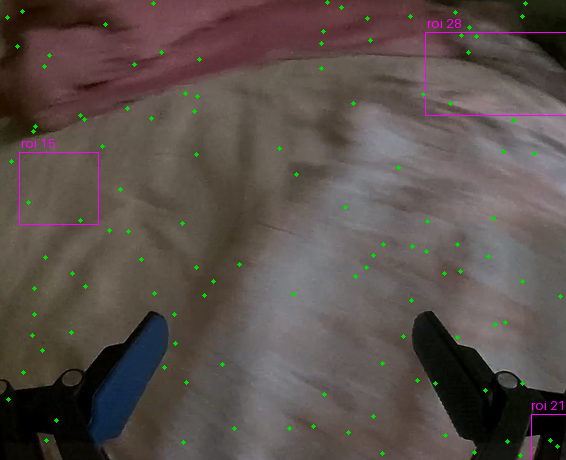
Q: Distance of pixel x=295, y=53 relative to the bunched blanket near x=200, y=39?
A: approx. 215 mm
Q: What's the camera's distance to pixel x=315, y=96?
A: approx. 444 mm
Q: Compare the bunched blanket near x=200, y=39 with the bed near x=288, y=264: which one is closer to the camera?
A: the bed
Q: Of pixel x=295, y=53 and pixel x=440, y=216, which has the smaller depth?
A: pixel x=440, y=216
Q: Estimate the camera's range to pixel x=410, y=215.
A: approx. 245 mm
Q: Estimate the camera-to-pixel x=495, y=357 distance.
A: approx. 158 mm
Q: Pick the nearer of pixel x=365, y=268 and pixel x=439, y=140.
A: pixel x=365, y=268
